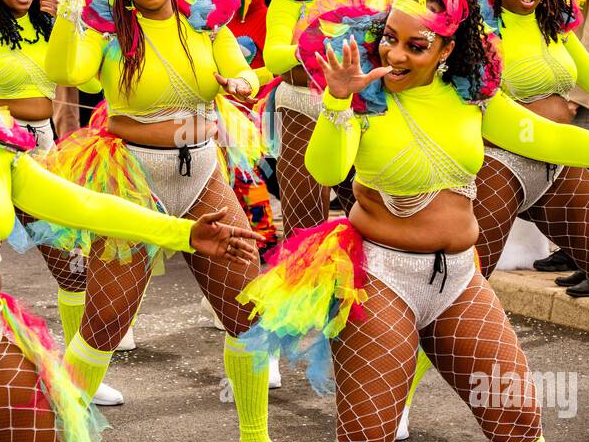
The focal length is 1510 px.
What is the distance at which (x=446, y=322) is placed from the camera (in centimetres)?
456

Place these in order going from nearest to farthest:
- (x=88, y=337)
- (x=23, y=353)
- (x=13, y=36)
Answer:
(x=23, y=353) < (x=88, y=337) < (x=13, y=36)

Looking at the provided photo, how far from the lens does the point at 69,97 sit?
11902 millimetres

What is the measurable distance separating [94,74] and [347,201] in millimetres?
2633

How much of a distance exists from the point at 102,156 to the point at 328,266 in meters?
1.89

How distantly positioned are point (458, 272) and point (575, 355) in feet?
10.9

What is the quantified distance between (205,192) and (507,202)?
1209 mm

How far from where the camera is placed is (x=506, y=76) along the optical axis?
6237mm

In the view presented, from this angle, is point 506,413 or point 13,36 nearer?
point 506,413

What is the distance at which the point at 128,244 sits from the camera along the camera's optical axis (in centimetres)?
584

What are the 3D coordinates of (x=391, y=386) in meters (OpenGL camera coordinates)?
(0.28, -0.48, -4.41)

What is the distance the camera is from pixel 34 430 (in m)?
3.99

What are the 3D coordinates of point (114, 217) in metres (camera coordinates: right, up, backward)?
(-0.50, 0.01, -4.18)

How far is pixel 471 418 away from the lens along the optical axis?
678 centimetres

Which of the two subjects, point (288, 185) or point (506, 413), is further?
point (288, 185)

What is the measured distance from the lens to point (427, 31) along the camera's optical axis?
4.56 m

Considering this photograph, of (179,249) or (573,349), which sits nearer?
(179,249)

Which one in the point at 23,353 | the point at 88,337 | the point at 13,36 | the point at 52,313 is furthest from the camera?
the point at 52,313

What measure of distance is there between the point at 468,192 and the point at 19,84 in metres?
3.15

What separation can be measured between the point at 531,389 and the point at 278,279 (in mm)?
820

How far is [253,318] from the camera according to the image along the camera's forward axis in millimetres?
6106

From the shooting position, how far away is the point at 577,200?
6.19 meters

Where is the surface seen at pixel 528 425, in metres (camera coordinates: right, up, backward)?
(0.69, -0.60, -4.49)
